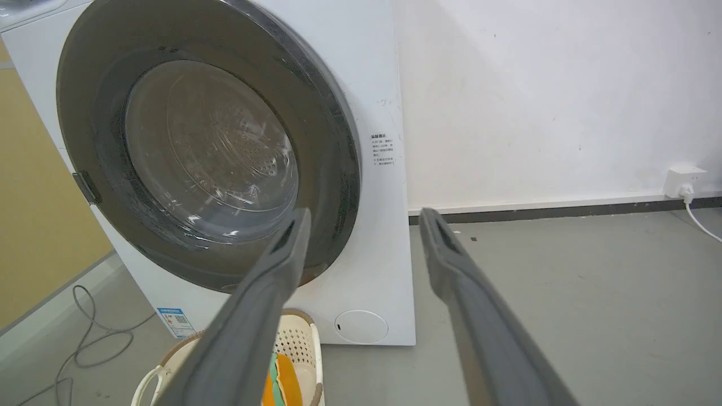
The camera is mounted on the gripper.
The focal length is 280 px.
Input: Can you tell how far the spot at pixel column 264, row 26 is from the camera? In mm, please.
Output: I'd estimate 296 mm.
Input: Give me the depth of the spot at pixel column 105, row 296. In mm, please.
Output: Close to 941 mm.
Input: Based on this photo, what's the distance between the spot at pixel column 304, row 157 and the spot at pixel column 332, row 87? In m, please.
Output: Around 0.10 m.
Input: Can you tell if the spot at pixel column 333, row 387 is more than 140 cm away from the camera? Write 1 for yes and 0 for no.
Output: 0
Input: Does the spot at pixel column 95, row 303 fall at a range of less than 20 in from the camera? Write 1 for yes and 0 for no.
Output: 0
